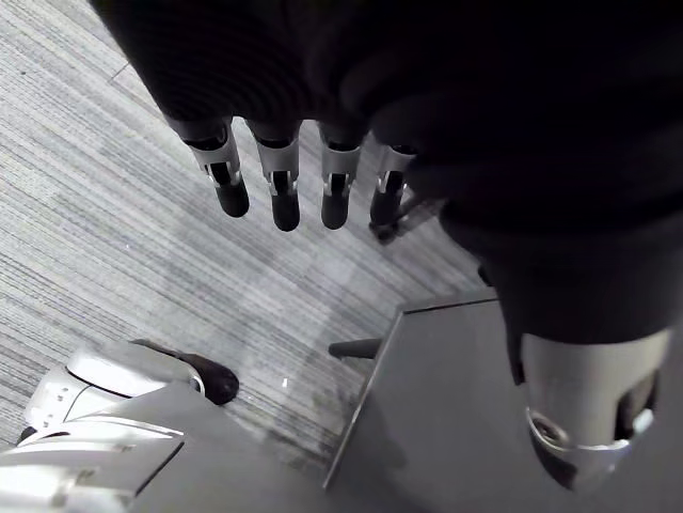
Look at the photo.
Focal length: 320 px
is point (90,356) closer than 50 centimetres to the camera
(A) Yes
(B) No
(A)
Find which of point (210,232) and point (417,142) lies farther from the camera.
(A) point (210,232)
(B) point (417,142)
(A)
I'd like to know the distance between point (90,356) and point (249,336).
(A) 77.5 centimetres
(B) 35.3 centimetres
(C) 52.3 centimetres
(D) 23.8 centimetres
(B)
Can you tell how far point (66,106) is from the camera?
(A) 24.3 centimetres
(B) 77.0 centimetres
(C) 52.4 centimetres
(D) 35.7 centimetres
(C)
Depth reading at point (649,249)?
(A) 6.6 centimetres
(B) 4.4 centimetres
(B)
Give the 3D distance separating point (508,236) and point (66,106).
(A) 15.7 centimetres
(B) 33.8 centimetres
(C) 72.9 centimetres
(C)
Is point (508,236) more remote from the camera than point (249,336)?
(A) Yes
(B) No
(B)
